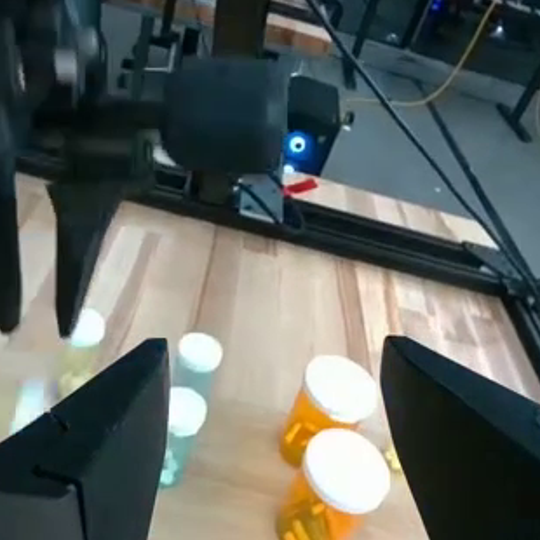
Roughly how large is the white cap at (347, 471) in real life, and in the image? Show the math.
Physical size ≈ 4.5 cm
Edge pixels: (313, 437), (381, 504)
Apparent size = √((381 - 313)² + (504 - 437)²) = 95 px
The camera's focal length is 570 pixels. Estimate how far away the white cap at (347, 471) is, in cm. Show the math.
Depth = focal length × physical size / apparent size = 570 × 4.5 / 95 = 27.0 cm
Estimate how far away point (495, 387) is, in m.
0.082
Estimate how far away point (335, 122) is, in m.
1.930
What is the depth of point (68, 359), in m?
0.337
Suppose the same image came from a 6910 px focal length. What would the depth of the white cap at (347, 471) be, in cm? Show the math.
Depth = focal length × physical size / apparent size = 6910 × 4.5 / 95 = 327.3 cm
